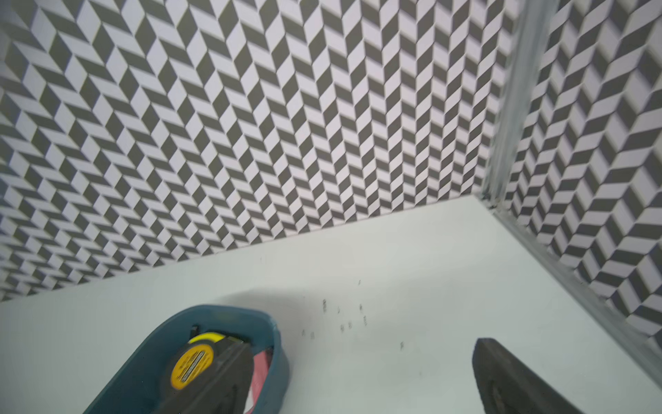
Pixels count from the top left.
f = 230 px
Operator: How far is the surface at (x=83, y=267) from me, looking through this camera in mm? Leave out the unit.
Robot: 447
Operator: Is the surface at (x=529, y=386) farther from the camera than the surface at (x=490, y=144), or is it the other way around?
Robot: surface at (x=490, y=144)
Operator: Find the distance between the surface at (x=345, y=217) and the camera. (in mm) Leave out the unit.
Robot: 490
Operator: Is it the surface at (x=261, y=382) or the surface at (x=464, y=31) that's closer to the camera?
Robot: surface at (x=261, y=382)
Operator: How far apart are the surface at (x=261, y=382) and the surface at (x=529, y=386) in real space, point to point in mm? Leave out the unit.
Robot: 276
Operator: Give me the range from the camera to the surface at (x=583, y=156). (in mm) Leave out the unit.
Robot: 317
